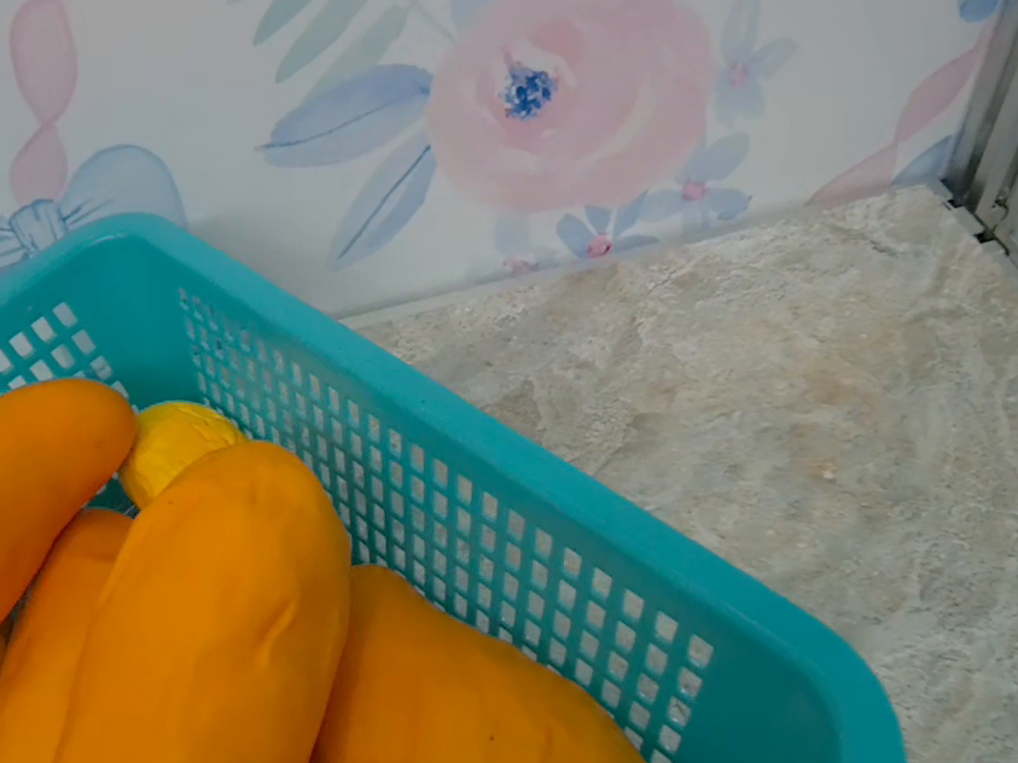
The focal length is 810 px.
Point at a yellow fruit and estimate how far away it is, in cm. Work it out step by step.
Position in the image: (178, 429)
Opposite edges: (120, 474), (216, 411)
Size in pixels = sqrt((216 - 120)**2 + (474 - 411)**2) = 115 px
Physical size ~ 4.7 cm
Distance = focal length * physical size / size in pixels = 810 * 4.7 / 115 = 33.1 cm
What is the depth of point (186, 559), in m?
0.24
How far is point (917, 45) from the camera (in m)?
0.43
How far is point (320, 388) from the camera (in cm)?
30.6
